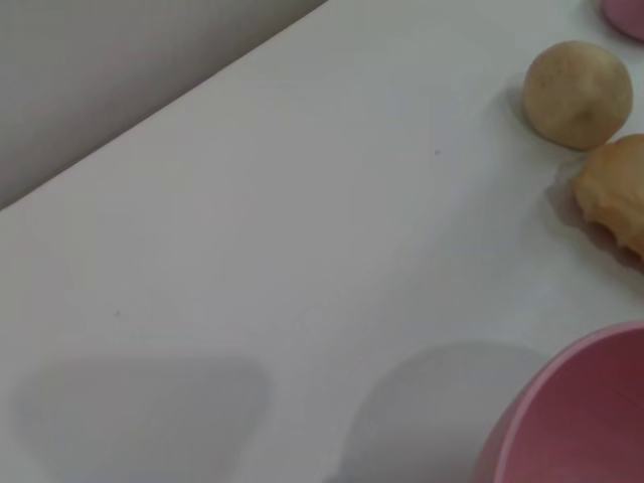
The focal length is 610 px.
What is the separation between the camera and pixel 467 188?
0.356m

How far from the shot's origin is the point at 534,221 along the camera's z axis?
1.142 ft

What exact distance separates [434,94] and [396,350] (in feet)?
0.591

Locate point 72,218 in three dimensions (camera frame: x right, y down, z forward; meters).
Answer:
(-0.127, -0.013, 0.324)

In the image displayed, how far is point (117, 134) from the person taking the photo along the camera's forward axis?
39.0 cm

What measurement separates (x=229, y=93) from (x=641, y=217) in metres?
0.241

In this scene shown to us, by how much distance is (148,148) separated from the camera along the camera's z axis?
35.3 centimetres

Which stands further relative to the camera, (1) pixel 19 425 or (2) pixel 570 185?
(2) pixel 570 185

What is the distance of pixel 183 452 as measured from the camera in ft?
0.875

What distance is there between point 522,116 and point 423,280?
0.468ft

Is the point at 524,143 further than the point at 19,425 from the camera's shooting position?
Yes

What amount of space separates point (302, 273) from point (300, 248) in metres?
0.015

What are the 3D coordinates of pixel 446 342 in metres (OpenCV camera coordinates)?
(0.065, 0.049, 0.304)

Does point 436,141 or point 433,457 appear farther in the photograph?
point 436,141

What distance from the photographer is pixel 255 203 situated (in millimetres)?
339

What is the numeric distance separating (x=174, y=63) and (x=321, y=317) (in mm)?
196

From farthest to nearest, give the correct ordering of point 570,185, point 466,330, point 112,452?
point 570,185
point 466,330
point 112,452

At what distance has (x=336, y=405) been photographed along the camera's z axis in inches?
11.15

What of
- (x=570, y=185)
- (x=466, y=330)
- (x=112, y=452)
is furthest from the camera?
(x=570, y=185)

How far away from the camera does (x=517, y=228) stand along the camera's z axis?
34.4 centimetres

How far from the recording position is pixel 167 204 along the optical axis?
334 mm

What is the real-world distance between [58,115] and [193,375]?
0.170 m

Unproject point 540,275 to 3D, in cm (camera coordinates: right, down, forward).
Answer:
(12.0, 1.7, 32.9)
